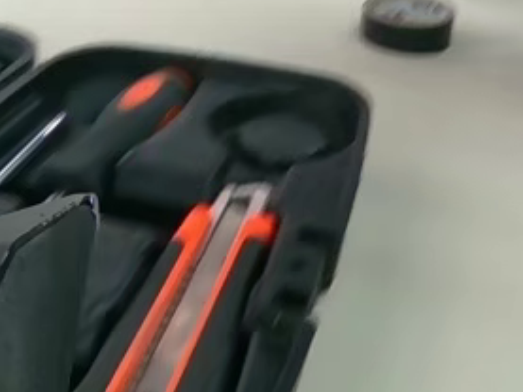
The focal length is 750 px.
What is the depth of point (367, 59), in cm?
38.4
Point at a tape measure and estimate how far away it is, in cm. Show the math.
Location: (406, 21)
Endpoints: (361, 22), (452, 22)
Apparent size = 452 - 361 = 91 px
Physical size: about 4.8 cm
Distance from the camera = focal length * physical size / apparent size = 750 * 4.8 / 91 = 39.6 cm
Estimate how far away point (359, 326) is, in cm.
22.2
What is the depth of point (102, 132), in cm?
27.0
